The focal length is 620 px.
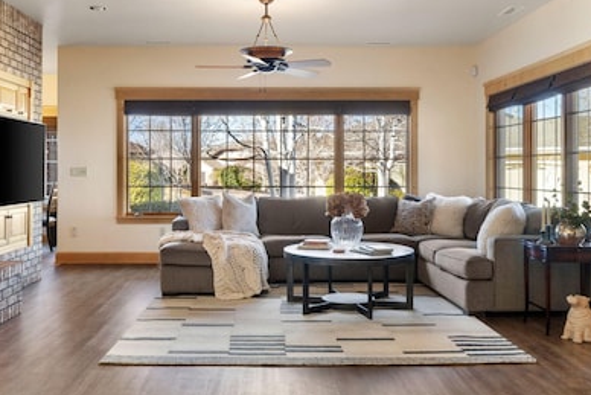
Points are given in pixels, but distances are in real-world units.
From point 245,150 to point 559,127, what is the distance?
3.79 metres

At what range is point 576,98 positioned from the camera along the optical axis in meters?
5.63

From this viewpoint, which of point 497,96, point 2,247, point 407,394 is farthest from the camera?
point 497,96

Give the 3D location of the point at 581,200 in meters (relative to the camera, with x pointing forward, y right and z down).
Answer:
(5.59, 2.51, 0.02)

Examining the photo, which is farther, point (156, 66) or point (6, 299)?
point (156, 66)

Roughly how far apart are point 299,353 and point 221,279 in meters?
1.86

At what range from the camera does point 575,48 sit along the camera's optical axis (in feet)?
17.7

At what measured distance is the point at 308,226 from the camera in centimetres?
709

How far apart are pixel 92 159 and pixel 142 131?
28.4 inches

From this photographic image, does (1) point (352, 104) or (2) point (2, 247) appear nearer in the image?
(2) point (2, 247)

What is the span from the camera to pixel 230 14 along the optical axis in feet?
20.2

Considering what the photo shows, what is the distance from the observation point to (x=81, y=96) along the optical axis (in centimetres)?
773

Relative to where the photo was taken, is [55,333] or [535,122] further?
[535,122]

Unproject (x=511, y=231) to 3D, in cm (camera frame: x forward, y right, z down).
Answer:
(531, 180, 28)

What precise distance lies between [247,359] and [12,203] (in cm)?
322

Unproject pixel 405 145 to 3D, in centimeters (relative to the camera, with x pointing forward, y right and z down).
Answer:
(816, 144, -68)

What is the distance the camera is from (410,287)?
5145mm

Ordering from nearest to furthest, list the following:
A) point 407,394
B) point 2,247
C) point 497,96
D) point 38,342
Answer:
point 407,394 < point 38,342 < point 2,247 < point 497,96

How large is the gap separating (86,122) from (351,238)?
4124 millimetres

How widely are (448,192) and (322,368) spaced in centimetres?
483

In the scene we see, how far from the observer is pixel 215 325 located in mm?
4653

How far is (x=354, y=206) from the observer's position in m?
5.52

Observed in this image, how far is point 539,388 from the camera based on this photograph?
11.3 feet
